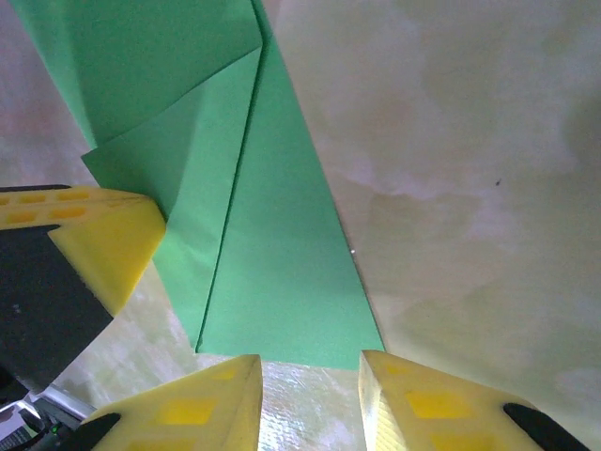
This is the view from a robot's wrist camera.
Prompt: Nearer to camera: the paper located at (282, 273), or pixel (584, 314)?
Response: pixel (584, 314)

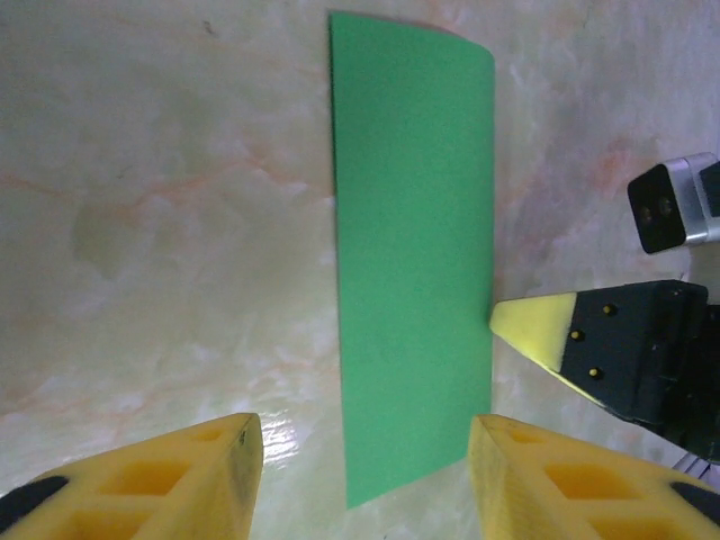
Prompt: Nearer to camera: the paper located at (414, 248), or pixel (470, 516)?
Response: the paper located at (414, 248)

